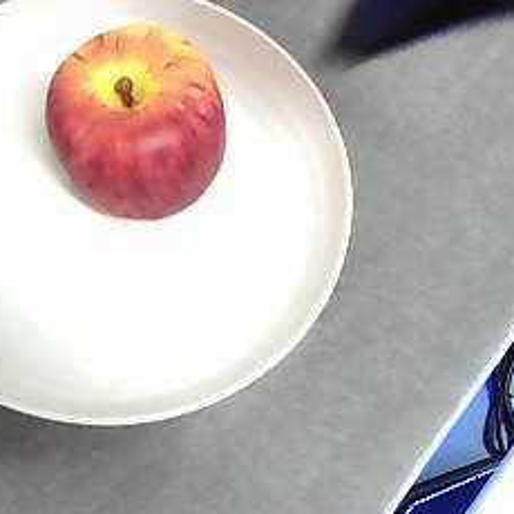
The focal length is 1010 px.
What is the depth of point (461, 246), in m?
0.447
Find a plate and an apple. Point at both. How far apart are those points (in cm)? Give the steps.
Plate: at (79, 313), depth ≈ 42.1 cm
Apple: at (132, 99), depth ≈ 40.7 cm
Difference in the image plane ≈ 8.9 cm
Depth difference = 42.1 − 40.7 = 1.4 cm
Distance = √(difference in the image plane² + depth difference²) = √(8.9² + 1.4²) = 9.0 cm
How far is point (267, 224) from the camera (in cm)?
43.6
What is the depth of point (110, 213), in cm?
43.5
